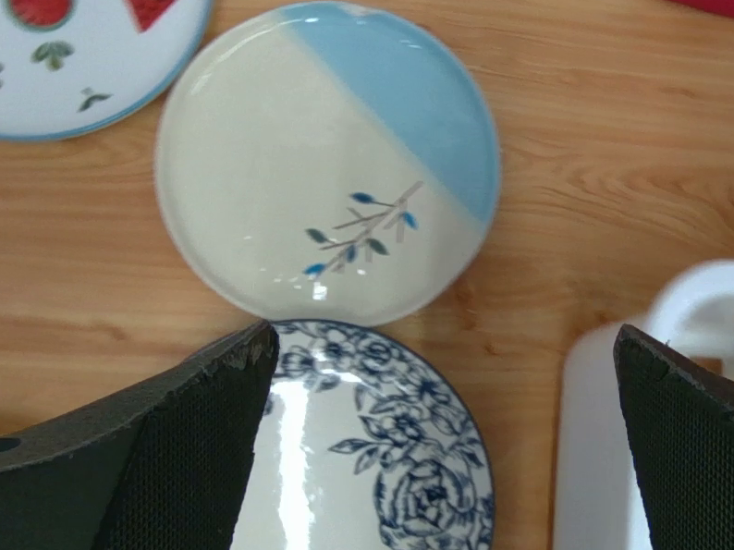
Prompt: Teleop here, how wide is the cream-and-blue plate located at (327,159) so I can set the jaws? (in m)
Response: 0.209 metres

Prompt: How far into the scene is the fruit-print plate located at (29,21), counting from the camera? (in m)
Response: 0.361 metres

